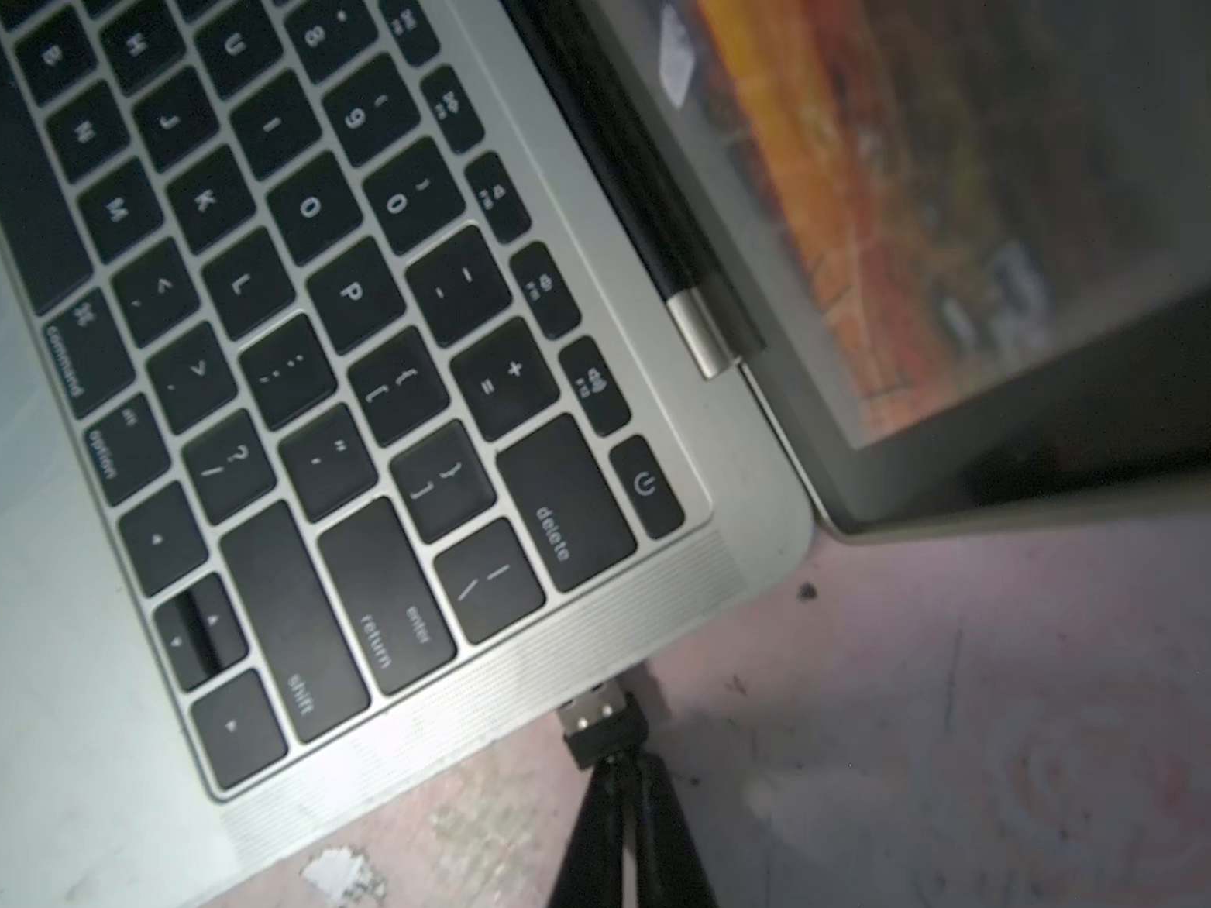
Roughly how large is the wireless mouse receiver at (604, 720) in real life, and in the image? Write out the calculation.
Real size: about 1.5 cm
Edge pixels: (563, 740), (637, 706)
Size in the image = sqrt((637 - 563)^2 + (740 - 706)^2) = 81 px
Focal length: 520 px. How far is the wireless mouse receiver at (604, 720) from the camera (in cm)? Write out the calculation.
Depth = focal length * real size / size in the image = 520 * 1.5 / 81 = 9.6 cm
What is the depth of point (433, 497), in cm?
9.7
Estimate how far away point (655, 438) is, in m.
0.094
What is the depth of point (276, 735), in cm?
9.9
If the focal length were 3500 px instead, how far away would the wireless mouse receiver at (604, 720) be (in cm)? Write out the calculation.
Depth = focal length * real size / size in the image = 3500 * 1.5 / 81 = 64.8 cm
